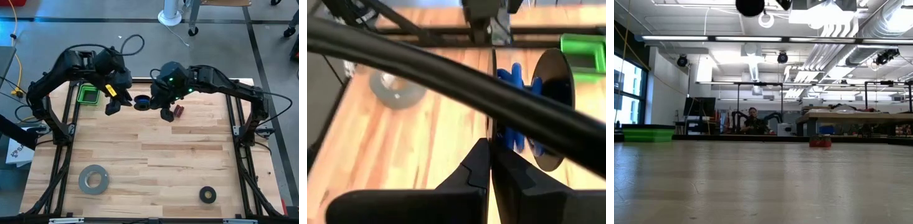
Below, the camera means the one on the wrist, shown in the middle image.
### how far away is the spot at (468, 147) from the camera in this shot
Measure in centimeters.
44.6 cm.

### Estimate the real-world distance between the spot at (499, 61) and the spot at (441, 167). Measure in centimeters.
32.3 cm.

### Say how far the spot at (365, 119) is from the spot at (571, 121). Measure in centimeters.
54.0 cm.

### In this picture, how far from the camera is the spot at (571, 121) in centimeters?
4.4 cm.

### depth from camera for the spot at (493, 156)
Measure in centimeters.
8.5 cm.

